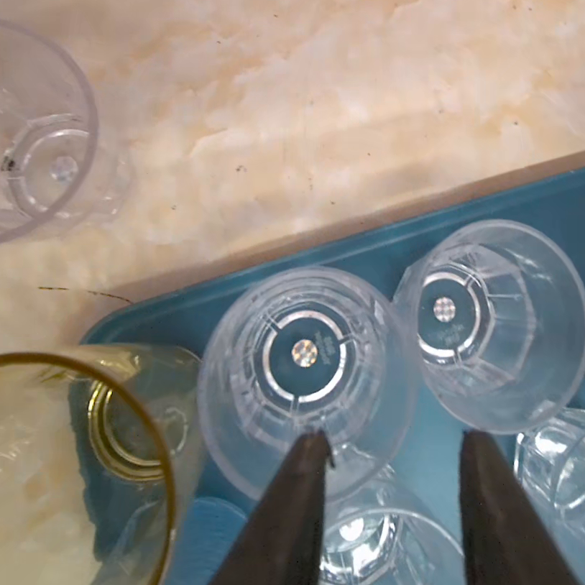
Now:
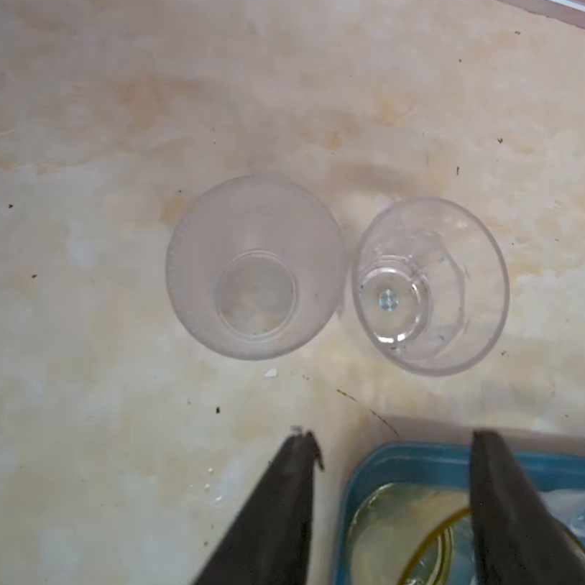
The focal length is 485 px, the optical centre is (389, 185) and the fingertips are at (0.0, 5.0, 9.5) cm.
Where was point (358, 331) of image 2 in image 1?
[44, 217]
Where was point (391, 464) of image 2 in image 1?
[130, 332]
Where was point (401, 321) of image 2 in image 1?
[94, 185]
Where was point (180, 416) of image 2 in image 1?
out of view
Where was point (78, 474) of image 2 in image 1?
out of view
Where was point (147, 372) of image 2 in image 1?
out of view
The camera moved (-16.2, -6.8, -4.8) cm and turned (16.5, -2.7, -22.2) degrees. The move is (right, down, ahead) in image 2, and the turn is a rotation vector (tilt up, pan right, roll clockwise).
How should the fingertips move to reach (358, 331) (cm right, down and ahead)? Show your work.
Same point in image 1: (44, 217)
Lens distortion: small
Corrected for the turn = (44, 217) rotated by (-16.5, 2.7, 22.2) degrees = (57, 225)
Disparity in x = 57 − 358 = -301 px
Pixels from centre = 57 − 389 = -332 px
Depth = (focal length × move right − pixels from centre × move ahead) / disparity = (485 × (-16.2) − (-332) × (-4.8)) / (-301) = (-7857 − 1593.6) / (-301) = -9450.6 / (-301) = 31.4 cm
Right of the camera ≈ -2.0 cm
Down from the camera ≈ 8.9 cm
Offset = (right, down, depth) − fingertips = (-2.0, 8.9, 31.4) − (0.0, 5.0, 9.5) = (-2.0, 3.9, 21.9) cm
Between the fingers? no
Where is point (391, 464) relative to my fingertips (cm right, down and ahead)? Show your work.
Same point in image 1: (130, 332)
Lens distortion: small
Corrected for the turn = (130, 332) rotated by (-16.5, 2.7, 22.2) degrees = (67, 372)
Disparity in x = 67 − 391 = -324 px
Pixels from centre = 67 − 389 = -322 px
Depth = (focal length × move right − pixels from centre × move ahead) / disparity = (485 × (-16.2) − (-322) × (-4.8)) / (-324) = (-7857 − 1545.6) / (-324) = -9402.6 / (-324) = 29.0 cm
Right of the camera ≈ 0.1 cm
Down from the camera ≈ 15.6 cm
Offset = (right, down, depth) − fingertips = (0.1, 15.6, 29.0) − (0.0, 5.0, 9.5) = (0.1, 10.6, 19.5) cm
Between the fingers? no
